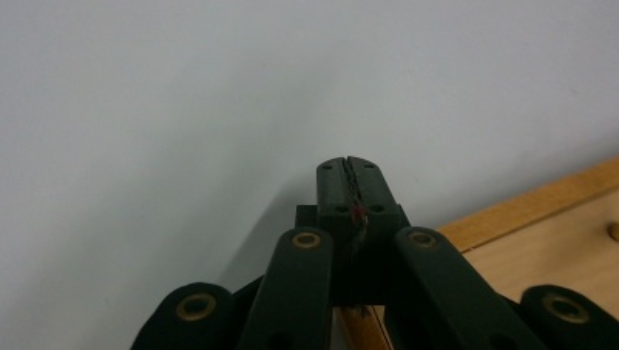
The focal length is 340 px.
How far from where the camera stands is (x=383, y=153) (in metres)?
0.130

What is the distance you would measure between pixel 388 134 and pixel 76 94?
0.420 feet

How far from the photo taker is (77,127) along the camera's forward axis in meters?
0.132

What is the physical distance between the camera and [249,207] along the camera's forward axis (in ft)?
0.397

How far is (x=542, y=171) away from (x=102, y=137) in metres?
0.171

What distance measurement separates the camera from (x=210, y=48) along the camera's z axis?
0.484 ft

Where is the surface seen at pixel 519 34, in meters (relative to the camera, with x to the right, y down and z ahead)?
(0.097, -0.065, 0.153)

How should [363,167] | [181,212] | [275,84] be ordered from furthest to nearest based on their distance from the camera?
[275,84], [181,212], [363,167]

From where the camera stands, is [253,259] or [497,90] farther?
[497,90]

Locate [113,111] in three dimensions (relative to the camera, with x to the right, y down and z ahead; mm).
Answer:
(-79, -25, 135)

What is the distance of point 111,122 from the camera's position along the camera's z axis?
0.133 meters

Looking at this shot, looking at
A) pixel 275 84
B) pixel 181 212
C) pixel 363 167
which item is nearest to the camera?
pixel 363 167

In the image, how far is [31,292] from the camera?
0.358 ft

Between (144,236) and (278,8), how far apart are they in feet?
0.379

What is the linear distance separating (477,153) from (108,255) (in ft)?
0.459

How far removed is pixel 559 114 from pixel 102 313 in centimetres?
18.7

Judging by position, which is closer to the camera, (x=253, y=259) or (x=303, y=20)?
(x=253, y=259)

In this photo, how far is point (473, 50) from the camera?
5.89 inches

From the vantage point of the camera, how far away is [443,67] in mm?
146

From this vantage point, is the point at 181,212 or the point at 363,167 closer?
the point at 363,167

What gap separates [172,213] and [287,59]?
0.261 feet

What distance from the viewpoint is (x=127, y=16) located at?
154mm

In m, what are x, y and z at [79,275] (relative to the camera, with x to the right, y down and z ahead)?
(-0.076, 0.033, 0.111)
